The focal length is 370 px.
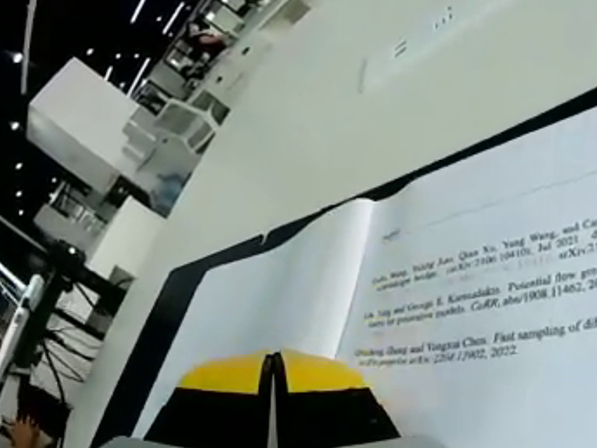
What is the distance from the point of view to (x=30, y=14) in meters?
2.39

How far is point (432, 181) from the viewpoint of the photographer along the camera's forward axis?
128 millimetres

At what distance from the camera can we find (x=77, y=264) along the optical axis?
538 millimetres

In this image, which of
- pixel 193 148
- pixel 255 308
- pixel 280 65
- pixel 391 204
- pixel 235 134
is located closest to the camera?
pixel 391 204

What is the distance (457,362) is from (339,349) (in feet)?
0.15

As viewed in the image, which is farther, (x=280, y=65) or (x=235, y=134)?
(x=280, y=65)

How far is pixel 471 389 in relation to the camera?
76mm

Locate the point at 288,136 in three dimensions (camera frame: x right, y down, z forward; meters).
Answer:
(-0.008, -0.082, 0.339)

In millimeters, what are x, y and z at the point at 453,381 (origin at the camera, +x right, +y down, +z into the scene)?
(40, 40, 81)

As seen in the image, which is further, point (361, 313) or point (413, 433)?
point (361, 313)

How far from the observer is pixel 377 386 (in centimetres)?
9.8

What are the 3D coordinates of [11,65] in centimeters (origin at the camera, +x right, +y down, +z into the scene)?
(-314.1, -170.6, 282.9)

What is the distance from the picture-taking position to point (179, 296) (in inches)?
12.49

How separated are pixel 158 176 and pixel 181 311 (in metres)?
3.99

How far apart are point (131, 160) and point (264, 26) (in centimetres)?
251.7

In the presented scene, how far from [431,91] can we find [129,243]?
1829 mm

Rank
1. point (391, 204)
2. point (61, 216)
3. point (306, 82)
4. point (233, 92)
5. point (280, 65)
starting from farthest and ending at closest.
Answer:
point (61, 216)
point (233, 92)
point (280, 65)
point (306, 82)
point (391, 204)

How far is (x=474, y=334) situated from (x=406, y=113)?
0.15m

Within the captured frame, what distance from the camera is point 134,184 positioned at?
396.6 cm

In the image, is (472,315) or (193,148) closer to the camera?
(472,315)

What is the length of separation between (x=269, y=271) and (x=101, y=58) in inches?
228.70

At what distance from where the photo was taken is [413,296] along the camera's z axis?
0.11m

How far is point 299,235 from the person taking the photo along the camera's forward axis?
0.21 m
